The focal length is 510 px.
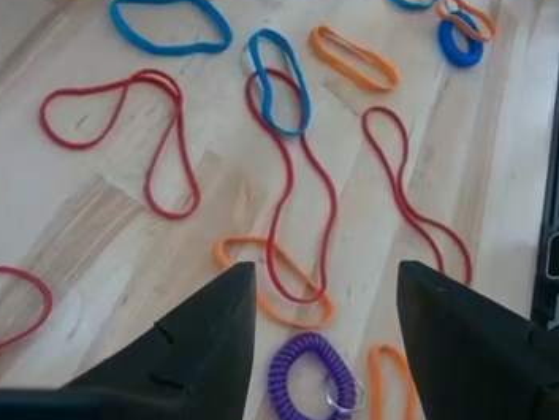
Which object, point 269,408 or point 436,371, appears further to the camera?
point 269,408

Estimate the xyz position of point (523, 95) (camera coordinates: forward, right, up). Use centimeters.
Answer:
(47.5, 22.9, 10.7)

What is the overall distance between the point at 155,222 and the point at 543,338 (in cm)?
20.8

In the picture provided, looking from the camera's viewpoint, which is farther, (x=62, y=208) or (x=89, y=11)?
(x=89, y=11)

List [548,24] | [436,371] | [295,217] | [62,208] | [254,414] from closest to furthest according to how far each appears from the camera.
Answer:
[436,371]
[62,208]
[254,414]
[295,217]
[548,24]

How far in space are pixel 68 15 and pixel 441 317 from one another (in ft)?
0.82

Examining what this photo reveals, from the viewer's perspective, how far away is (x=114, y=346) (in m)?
0.23

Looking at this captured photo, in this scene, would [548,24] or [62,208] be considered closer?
[62,208]

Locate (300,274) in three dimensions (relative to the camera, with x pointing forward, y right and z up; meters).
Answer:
(0.290, 0.012, -0.036)

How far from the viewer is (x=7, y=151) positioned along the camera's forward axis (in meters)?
0.23

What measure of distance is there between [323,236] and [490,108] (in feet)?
0.75

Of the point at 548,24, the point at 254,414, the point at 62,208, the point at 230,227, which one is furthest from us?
the point at 548,24

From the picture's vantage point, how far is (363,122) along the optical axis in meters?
0.35

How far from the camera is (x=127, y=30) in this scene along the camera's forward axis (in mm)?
271

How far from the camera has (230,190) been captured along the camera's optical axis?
28.1 cm

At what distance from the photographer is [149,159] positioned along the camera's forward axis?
0.858 ft

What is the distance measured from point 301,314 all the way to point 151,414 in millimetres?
244

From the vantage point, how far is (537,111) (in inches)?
18.91

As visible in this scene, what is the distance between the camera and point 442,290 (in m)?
0.09

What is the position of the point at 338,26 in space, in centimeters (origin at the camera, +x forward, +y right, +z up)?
(36.6, 4.2, 13.3)

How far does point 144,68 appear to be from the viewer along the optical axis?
0.27m

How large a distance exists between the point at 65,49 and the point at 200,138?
0.264 ft

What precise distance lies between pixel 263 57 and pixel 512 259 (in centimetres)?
24.4
